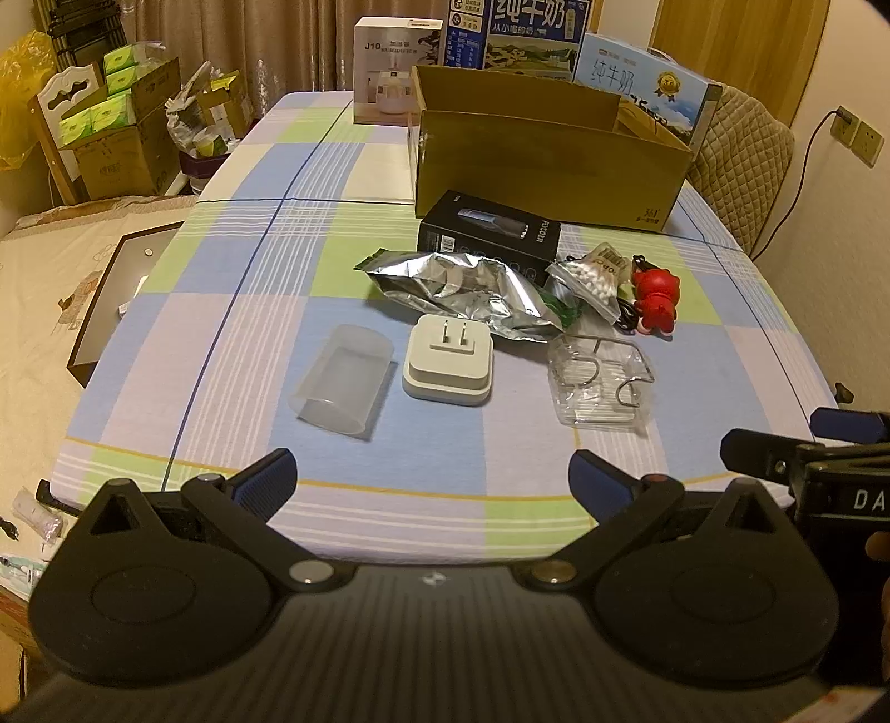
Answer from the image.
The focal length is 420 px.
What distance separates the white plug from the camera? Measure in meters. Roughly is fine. 0.29 m
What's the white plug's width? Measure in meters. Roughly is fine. 0.06 m
